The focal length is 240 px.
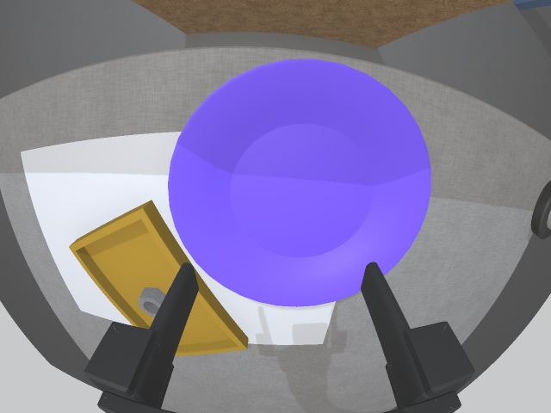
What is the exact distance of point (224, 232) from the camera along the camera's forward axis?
19.5 cm

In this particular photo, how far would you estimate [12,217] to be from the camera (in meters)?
0.204

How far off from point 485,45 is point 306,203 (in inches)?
60.00

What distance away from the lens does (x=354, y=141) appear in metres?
0.167

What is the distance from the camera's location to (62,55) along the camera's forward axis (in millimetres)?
765

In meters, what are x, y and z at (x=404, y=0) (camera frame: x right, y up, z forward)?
(0.298, 0.477, 0.354)

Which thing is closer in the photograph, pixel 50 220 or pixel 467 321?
pixel 50 220

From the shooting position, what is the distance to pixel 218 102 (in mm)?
140

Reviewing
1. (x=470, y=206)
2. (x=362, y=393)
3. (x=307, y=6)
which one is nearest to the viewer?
(x=470, y=206)

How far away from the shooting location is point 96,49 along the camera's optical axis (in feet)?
2.579

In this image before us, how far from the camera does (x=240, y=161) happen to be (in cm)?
17.5

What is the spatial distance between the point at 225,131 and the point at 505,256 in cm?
38.9

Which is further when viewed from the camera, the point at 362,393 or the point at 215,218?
the point at 362,393

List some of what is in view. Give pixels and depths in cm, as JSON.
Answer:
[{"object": "tray", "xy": [147, 267], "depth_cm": 22.1}, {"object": "nut", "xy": [151, 297], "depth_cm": 21.9}, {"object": "plate", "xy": [299, 181], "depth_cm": 18.2}]

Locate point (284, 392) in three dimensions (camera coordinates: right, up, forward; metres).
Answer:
(0.017, -0.347, 0.355)

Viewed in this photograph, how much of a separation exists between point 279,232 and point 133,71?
181 millimetres

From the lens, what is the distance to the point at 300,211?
0.192 m

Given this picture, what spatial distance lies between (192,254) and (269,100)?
13.2cm
